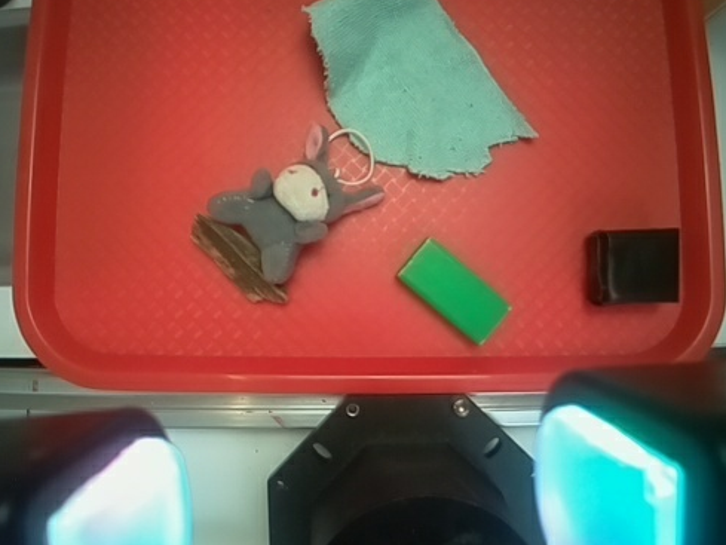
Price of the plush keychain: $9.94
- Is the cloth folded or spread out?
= The cloth is spread out mostly flat.
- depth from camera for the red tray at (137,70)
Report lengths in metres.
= 0.287
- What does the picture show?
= A robot's gripper camera looks down at a tray holding a plush animal, a piece of cloth, a brown wood-like scrap and two small blocks.
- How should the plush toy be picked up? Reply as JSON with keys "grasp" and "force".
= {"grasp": "pinch around the body", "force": "gentle"}
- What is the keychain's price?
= The keychain's price is $9.94.
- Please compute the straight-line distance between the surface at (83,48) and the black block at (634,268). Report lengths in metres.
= 0.349
